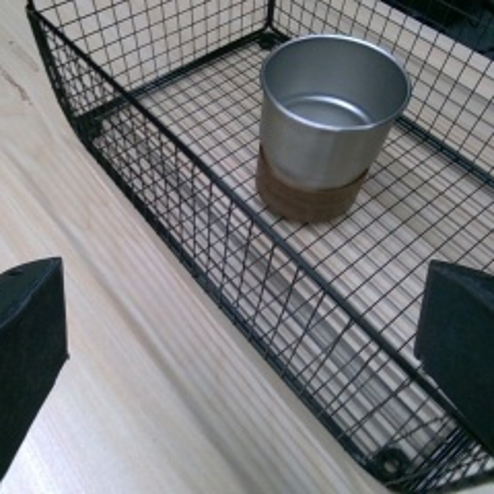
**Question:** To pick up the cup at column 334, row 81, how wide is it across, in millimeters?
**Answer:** Just about 66 mm.

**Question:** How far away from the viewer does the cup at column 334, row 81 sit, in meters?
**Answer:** About 0.277 m.

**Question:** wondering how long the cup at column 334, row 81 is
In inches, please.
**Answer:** Somewhere around 4.2 in.

